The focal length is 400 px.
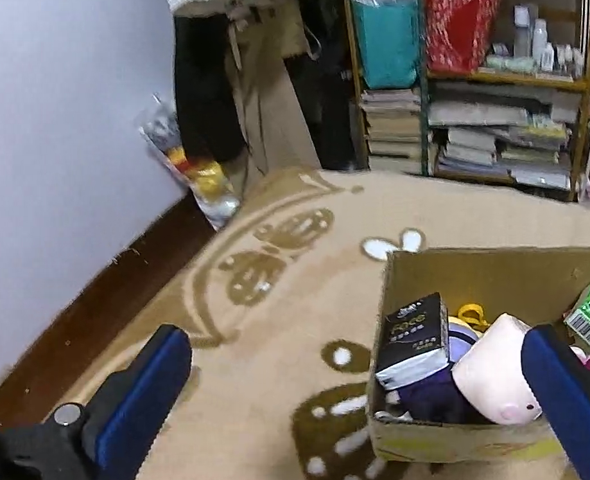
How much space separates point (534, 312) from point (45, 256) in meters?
1.175

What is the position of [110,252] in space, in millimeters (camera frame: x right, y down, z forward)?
(-608, 49, 1198)

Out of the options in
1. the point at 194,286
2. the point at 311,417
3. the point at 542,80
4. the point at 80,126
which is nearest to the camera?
the point at 311,417

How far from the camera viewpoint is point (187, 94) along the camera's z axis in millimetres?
1037

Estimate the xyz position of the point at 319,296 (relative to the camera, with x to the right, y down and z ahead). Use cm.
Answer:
(2.6, 6.3, 44.1)

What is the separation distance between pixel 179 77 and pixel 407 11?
0.646 meters

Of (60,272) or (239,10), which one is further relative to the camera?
(60,272)

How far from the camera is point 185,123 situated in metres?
1.093

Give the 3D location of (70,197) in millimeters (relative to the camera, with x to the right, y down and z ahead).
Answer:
(-667, -111, 1031)

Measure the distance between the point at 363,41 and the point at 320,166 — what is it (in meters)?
0.420

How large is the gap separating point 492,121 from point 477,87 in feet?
0.370

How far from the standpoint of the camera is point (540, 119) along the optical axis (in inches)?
38.10

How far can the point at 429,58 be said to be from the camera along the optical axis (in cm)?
96.0

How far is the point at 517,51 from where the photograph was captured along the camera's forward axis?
906 mm

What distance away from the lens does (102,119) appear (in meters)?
1.052

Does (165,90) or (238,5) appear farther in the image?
(165,90)

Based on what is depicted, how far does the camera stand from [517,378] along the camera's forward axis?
0.185m

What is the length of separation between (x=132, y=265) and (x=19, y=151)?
549mm

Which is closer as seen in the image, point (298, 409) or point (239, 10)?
point (298, 409)

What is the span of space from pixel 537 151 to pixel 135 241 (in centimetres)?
132.3

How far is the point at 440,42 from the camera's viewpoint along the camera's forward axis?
917mm

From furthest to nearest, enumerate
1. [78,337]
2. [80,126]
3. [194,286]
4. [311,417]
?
1. [78,337]
2. [80,126]
3. [194,286]
4. [311,417]

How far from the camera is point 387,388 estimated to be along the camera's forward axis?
0.798 ft
